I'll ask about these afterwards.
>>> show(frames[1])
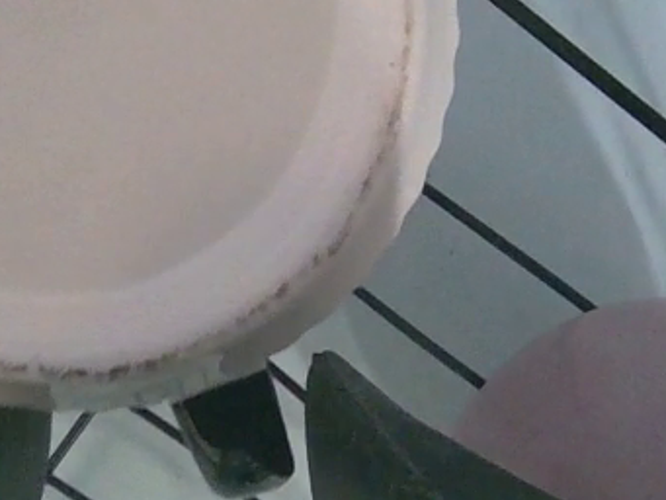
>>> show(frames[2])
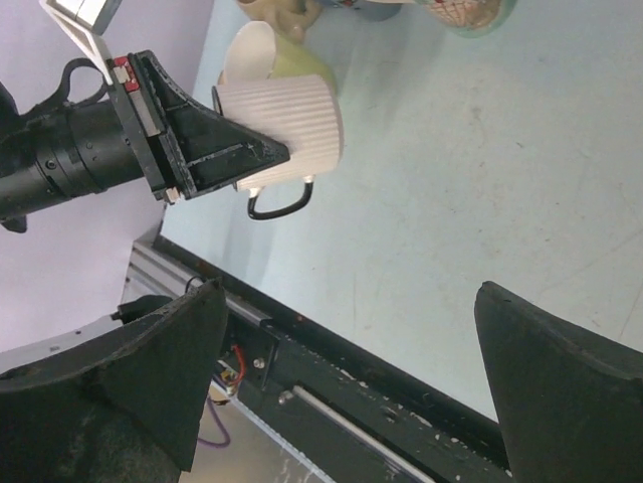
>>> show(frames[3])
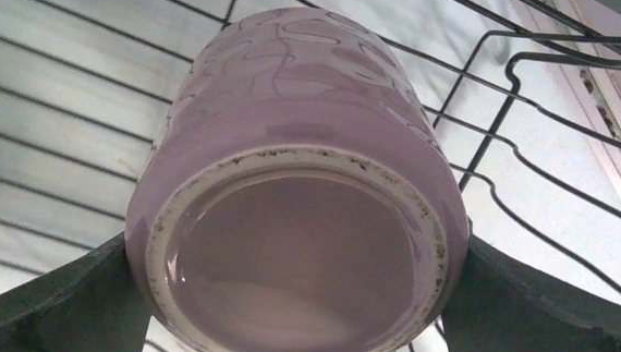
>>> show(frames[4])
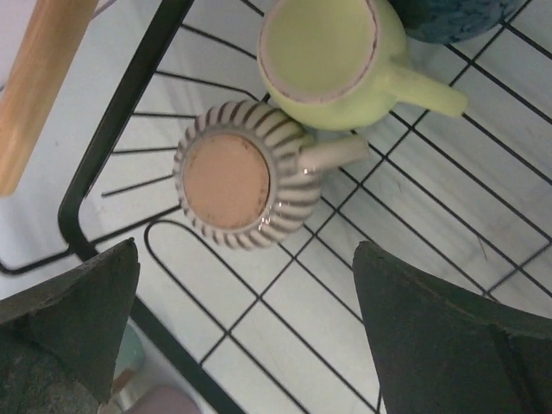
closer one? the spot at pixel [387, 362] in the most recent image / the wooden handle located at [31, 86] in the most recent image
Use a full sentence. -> In the comparison between the spot at pixel [387, 362] in the most recent image and the wooden handle located at [31, 86] in the most recent image, the closer to the camera is the spot at pixel [387, 362] in the most recent image.
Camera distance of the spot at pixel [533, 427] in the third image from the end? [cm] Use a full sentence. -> The spot at pixel [533, 427] in the third image from the end sits 9.9 cm from the camera.
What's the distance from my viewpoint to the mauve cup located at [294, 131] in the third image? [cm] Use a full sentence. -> The depth of the mauve cup located at [294, 131] in the third image is 9.5 cm.
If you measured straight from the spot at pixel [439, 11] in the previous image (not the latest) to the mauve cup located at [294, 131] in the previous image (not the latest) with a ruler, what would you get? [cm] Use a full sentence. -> Measured point to point, the spot at pixel [439, 11] in the previous image (not the latest) and the mauve cup located at [294, 131] in the previous image (not the latest) are 21.7 cm apart.
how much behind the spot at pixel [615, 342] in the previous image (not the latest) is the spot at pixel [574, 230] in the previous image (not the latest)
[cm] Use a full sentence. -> Along the optical axis, the spot at pixel [574, 230] in the previous image (not the latest) is offset behind the spot at pixel [615, 342] in the previous image (not the latest) by 28.3 cm.
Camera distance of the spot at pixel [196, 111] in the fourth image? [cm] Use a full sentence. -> The camera's distance to the spot at pixel [196, 111] in the fourth image comes out to 33.4 cm.
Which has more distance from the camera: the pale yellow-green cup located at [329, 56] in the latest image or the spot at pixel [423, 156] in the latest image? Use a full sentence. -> Out of the spot at pixel [423, 156] in the latest image and the pale yellow-green cup located at [329, 56] in the latest image, the one further from the camera is the spot at pixel [423, 156] in the latest image.
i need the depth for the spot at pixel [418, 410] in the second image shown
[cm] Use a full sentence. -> From the lens, the spot at pixel [418, 410] in the second image shown is about 42.7 cm away.
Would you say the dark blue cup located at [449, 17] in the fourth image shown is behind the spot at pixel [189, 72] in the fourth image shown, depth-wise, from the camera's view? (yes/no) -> No.
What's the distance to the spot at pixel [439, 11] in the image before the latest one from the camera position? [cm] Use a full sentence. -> From the lens, the spot at pixel [439, 11] in the image before the latest one is about 27.7 cm away.
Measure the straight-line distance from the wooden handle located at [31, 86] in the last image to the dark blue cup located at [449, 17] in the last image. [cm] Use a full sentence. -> A string stretched from the wooden handle located at [31, 86] in the last image to the dark blue cup located at [449, 17] in the last image would measure 21.3 cm.
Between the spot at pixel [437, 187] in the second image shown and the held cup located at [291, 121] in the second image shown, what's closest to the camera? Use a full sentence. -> In the depth comparison of the spot at pixel [437, 187] in the second image shown and the held cup located at [291, 121] in the second image shown, the closer one is the held cup located at [291, 121] in the second image shown.
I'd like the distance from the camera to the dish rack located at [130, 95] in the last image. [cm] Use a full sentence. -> The camera's distance to the dish rack located at [130, 95] in the last image comes out to 18.4 cm.
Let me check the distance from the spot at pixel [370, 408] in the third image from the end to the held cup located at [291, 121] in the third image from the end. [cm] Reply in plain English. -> Straight-line distance, the spot at pixel [370, 408] in the third image from the end to the held cup located at [291, 121] in the third image from the end: 30.4 cm.
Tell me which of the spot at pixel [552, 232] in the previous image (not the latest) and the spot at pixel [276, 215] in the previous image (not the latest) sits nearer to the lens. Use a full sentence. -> The spot at pixel [552, 232] in the previous image (not the latest) and the spot at pixel [276, 215] in the previous image (not the latest) differ in depth, and the closer of them is the spot at pixel [276, 215] in the previous image (not the latest).
